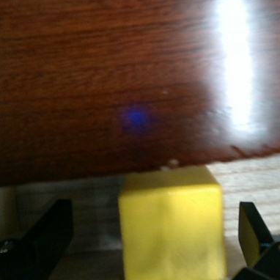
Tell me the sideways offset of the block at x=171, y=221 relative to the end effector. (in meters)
0.008 m to the right
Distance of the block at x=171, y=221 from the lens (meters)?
approx. 0.132 m
